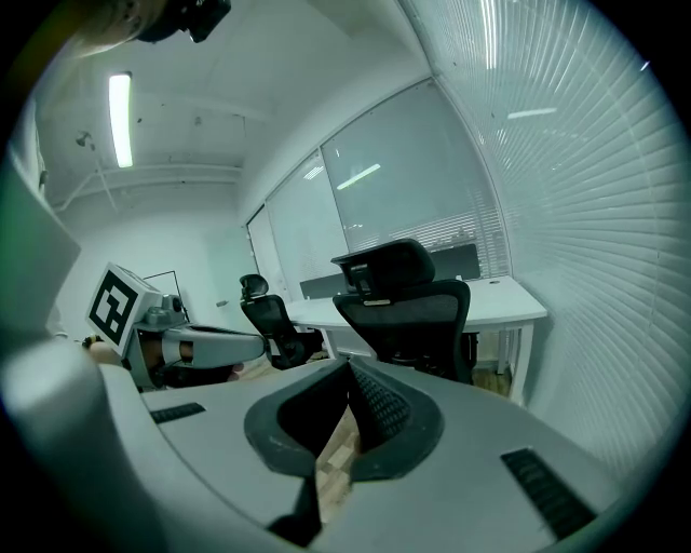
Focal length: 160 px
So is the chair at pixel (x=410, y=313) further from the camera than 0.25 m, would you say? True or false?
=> True.
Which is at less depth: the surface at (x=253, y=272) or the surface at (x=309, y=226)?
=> The surface at (x=309, y=226).
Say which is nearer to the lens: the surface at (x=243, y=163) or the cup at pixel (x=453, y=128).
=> I can't spot any cup.
